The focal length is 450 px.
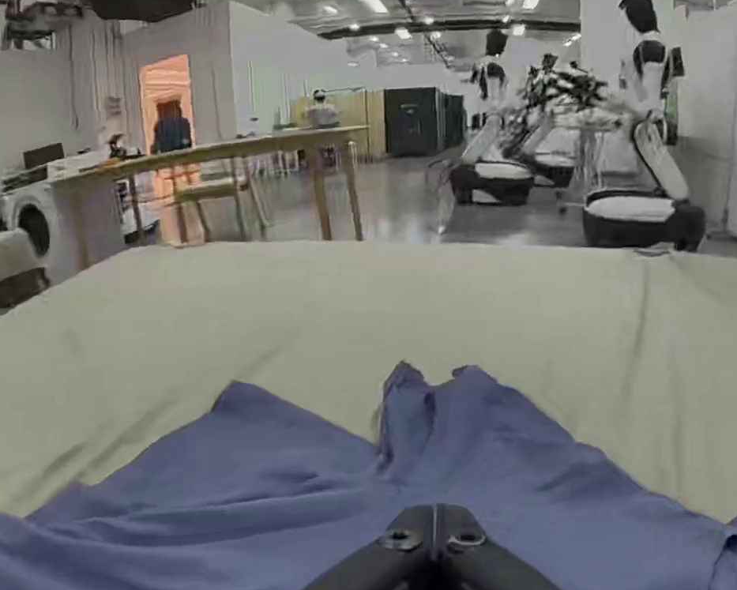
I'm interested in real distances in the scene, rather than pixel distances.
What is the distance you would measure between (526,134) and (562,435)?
4917 mm

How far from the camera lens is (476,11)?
23.330 feet

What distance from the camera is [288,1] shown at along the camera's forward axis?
7384mm

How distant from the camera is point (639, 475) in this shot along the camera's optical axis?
1.066ft

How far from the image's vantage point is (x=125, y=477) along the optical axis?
14.77 inches

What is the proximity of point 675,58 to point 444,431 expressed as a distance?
2446 mm

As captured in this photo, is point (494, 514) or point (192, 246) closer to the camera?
point (494, 514)

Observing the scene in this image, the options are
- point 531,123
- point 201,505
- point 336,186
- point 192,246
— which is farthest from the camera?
point 336,186

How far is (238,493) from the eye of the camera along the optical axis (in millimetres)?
351

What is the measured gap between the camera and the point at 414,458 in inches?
14.68

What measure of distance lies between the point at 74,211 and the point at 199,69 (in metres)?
5.35

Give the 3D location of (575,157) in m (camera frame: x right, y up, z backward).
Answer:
(2.113, 1.471, -4.202)

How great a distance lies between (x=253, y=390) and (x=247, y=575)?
238mm

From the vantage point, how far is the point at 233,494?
350mm

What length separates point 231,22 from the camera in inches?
240.67

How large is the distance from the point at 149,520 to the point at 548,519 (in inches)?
12.60

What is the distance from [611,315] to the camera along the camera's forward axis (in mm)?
621

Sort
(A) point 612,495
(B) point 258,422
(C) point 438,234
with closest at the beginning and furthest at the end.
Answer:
(A) point 612,495, (B) point 258,422, (C) point 438,234

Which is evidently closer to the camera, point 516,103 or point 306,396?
point 306,396

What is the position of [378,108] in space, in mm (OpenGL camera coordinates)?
(112, 3325, -7610)

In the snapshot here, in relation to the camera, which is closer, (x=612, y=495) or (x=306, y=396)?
(x=612, y=495)

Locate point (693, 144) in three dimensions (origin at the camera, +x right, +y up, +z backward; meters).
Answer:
(2.501, 1.250, -2.777)

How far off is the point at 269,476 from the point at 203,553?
93mm
